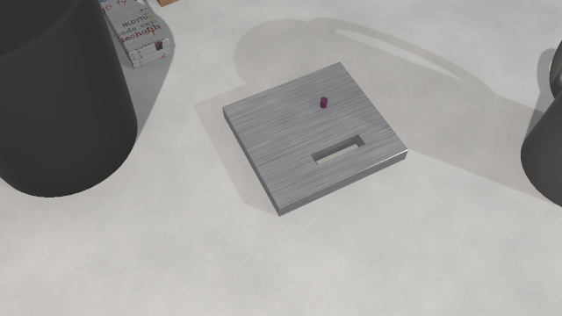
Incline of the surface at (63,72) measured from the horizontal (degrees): 88
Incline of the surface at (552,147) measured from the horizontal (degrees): 90
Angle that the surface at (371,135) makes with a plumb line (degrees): 90
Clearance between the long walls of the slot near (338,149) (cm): 1.0
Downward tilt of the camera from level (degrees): 58
